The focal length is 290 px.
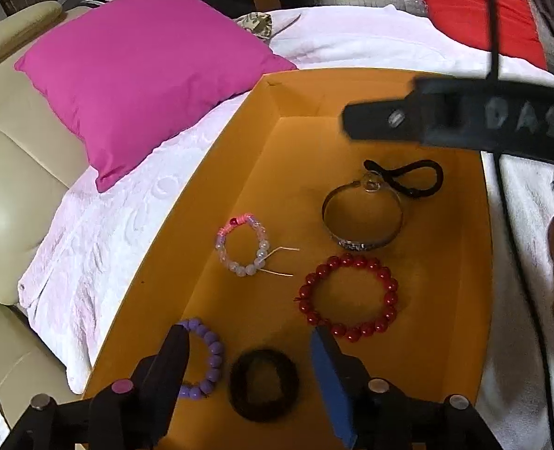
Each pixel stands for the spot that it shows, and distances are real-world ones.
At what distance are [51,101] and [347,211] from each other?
45.3cm

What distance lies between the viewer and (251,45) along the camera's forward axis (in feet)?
1.403

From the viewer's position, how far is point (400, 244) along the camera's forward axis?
0.186 meters

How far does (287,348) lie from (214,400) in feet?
0.191

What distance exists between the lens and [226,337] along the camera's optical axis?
0.588ft

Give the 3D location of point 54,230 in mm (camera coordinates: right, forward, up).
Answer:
(-327, 331, 2)

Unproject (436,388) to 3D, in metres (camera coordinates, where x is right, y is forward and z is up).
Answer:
(0.094, 0.125, -0.088)

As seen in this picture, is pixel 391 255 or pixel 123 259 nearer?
pixel 391 255

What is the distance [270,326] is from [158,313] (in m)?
0.077

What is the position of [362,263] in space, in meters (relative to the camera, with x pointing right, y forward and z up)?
(0.056, 0.180, -0.024)

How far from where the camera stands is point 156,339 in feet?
0.576

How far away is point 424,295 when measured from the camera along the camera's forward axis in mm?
160

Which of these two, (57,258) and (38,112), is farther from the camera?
(38,112)

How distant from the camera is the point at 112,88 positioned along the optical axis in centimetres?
31.9

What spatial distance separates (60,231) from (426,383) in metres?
0.454

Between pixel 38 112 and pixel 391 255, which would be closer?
pixel 391 255

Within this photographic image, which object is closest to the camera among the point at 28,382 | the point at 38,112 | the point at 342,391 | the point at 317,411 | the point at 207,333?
the point at 342,391

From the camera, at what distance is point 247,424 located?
5.50 inches

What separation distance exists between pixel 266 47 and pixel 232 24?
8.3cm

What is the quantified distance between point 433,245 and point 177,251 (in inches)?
7.08

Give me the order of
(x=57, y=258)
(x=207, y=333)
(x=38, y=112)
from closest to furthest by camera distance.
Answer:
1. (x=207, y=333)
2. (x=57, y=258)
3. (x=38, y=112)

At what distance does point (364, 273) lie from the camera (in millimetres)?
180

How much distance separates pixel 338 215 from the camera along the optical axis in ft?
0.697
